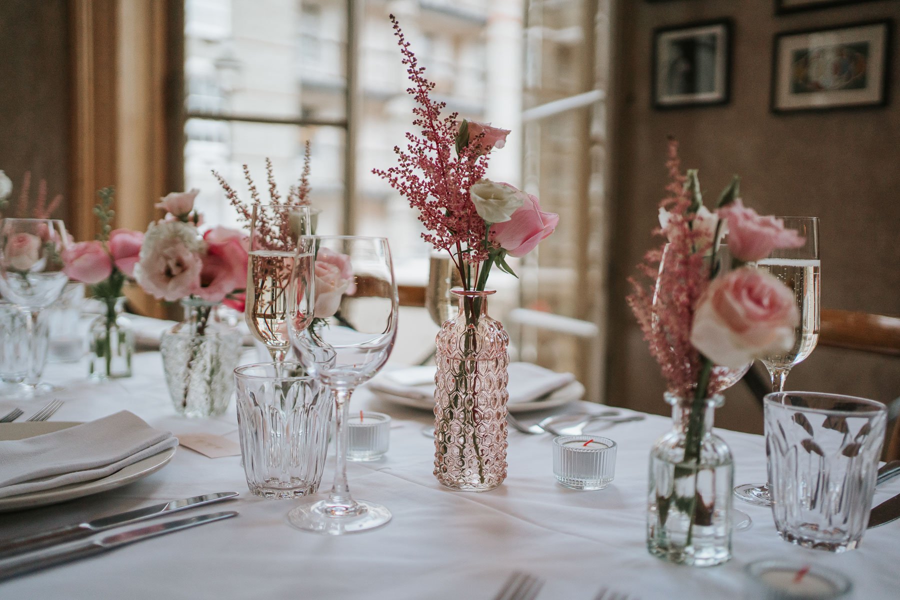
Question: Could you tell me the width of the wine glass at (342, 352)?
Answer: Around 69 mm, I'd say.

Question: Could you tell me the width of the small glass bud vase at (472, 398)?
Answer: Around 57 mm, I'd say.

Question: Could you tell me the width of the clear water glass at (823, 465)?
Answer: Around 72 mm, I'd say.

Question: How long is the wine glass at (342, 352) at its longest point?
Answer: 212 mm, roughly.

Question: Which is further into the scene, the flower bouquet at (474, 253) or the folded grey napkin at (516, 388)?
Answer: The folded grey napkin lies farther out.

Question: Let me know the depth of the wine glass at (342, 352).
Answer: The depth is 756 mm.

